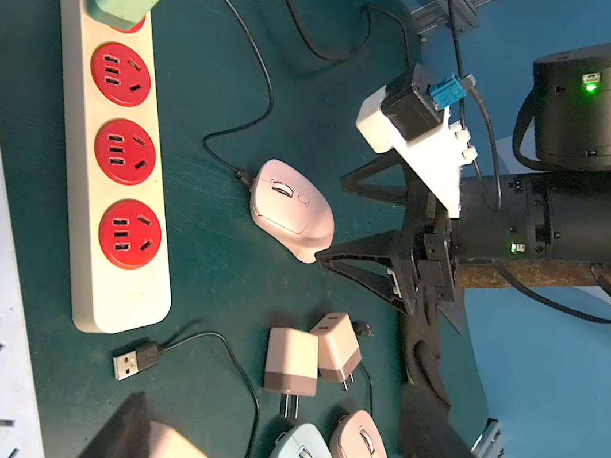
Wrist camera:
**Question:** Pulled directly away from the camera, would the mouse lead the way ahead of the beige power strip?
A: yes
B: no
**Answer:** A

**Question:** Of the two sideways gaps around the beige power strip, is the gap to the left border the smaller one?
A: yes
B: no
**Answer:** A

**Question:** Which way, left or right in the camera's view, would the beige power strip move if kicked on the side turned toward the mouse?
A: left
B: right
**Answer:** A

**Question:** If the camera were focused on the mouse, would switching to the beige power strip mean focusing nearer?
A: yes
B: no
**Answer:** A

